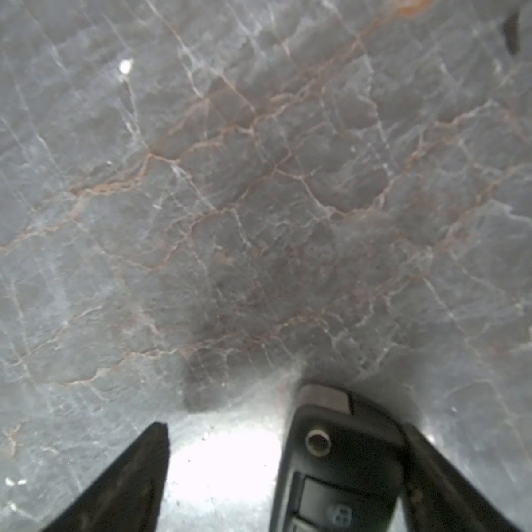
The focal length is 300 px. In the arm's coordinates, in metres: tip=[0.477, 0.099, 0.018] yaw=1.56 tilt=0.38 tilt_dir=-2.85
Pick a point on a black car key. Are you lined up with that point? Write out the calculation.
Black car key: at (340, 465)
Spot straight below the gripper: (287, 436)
Error right in the image ≈ 0.016 m
Error up in the image ≈ 0.005 m, ignoring height (the point only appears below the landing spot because of the viewpoint)
Image right, in the arm's axes = (cos(yaw), sin(yaw)) = (cos(1.56), sin(1.56)) = (0.011, 1.000)
Image up, in the arm's axes = (-sin(yaw), cos(yaw)) = (-1.000, 0.011)
Move = error right × image right + error up × image up = 0.016 × (0.011, 1.000) + 0.005 × (-1.000, 0.011) = (-0.005, 0.016) m
New position = tip + move = (0.477, 0.099) + (-0.005, 0.016) = (0.472, 0.115) m
Distance to move = √((-0.005)² + 0.016²) = 0.017 m
Lined up (within 0.02 m)? 0.017 < 0.02, so yes
